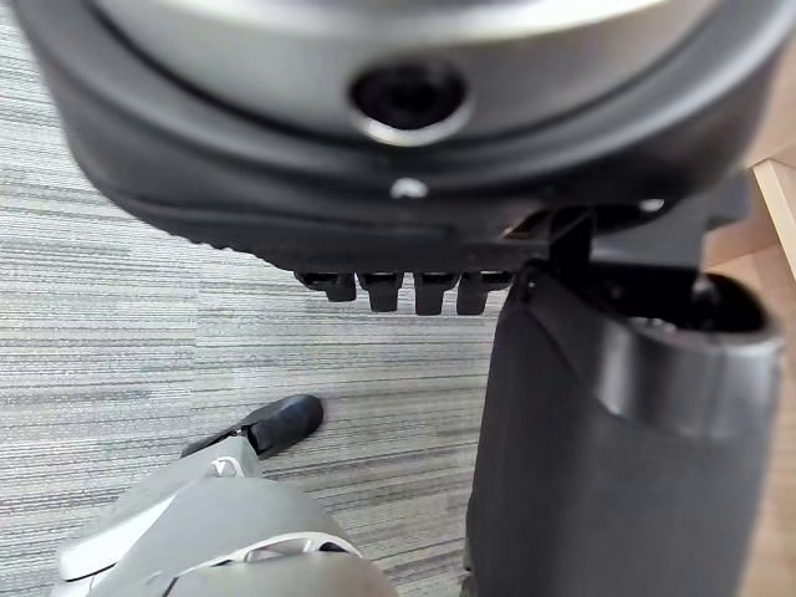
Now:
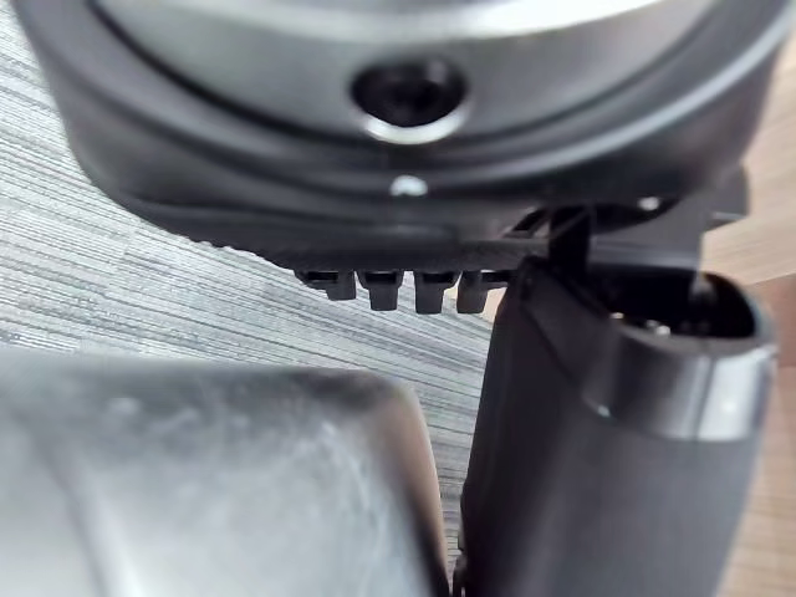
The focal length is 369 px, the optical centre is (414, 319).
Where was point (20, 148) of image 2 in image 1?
[99, 258]
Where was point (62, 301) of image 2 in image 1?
[171, 359]
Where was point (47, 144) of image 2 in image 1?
[116, 248]
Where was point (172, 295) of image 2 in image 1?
[241, 331]
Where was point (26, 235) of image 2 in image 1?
[129, 320]
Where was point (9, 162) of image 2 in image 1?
[96, 271]
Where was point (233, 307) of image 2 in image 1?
[287, 327]
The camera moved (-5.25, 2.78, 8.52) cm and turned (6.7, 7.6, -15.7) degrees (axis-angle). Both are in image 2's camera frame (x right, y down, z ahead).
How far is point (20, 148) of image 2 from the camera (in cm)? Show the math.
Match in image 1: (99, 258)
Lens distortion: too large to triangulate
Estimated depth ~ 37.0 cm
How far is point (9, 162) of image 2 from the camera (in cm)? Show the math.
Match in image 1: (96, 271)
Lens distortion: too large to triangulate
Estimated depth ~ 36.3 cm
